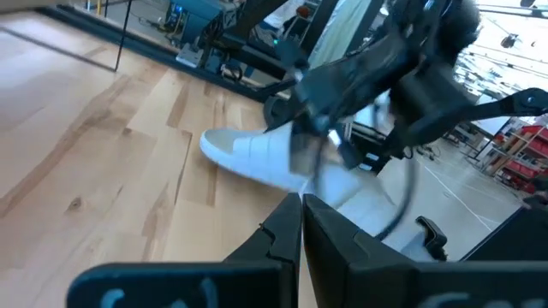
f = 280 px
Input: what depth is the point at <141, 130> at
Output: 36.3 cm
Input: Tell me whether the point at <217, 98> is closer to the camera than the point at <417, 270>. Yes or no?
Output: No
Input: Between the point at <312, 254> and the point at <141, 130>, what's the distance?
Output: 34.2 cm
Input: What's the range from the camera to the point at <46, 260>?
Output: 19.0 cm
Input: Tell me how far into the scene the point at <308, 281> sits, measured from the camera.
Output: 28.5 cm
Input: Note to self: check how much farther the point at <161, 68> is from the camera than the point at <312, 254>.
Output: 48.1 cm
